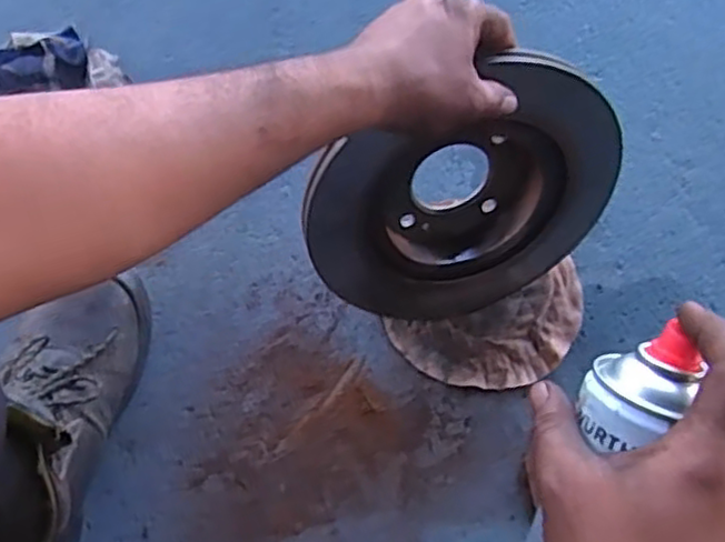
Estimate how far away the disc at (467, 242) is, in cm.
58.9
